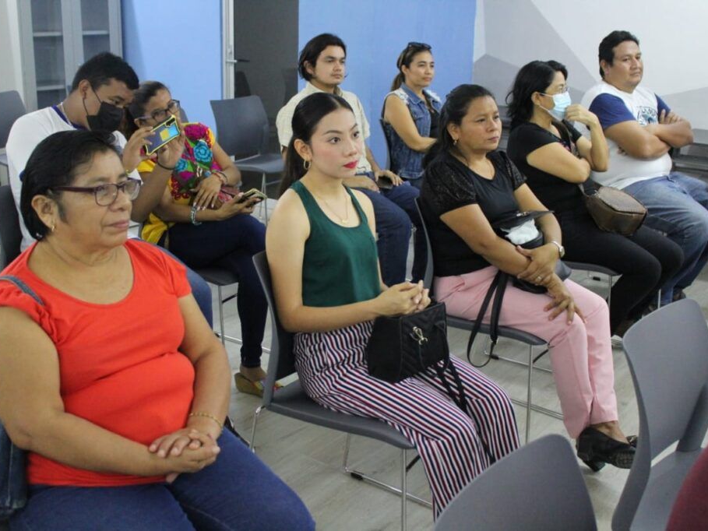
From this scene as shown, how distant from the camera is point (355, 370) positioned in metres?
2.16

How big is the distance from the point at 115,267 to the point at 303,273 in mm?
613

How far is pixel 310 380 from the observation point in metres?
2.17

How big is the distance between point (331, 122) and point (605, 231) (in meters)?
1.54

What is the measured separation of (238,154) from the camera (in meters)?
5.05

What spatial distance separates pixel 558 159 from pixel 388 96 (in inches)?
54.3

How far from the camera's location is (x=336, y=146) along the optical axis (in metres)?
2.33

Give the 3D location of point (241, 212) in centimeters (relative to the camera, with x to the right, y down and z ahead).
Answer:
(-43, -20, 304)

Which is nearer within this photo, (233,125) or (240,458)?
(240,458)

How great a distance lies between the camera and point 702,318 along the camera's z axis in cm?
186

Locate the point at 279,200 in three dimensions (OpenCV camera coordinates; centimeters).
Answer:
(-21, -19, 229)

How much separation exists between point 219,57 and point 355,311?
13.1 feet

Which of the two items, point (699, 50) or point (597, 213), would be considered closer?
point (597, 213)

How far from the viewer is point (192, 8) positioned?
566 centimetres

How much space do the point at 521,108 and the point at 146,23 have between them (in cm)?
355

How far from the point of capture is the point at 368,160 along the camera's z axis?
176 inches

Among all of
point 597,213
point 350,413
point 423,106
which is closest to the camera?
point 350,413

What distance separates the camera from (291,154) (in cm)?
251

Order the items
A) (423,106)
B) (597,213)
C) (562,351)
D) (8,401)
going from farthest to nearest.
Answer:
(423,106), (597,213), (562,351), (8,401)

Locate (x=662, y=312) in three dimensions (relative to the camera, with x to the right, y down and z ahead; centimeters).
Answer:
(68, 10, 177)

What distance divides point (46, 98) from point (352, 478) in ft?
15.2

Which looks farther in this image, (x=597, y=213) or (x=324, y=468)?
(x=597, y=213)

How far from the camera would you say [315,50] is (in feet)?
13.4
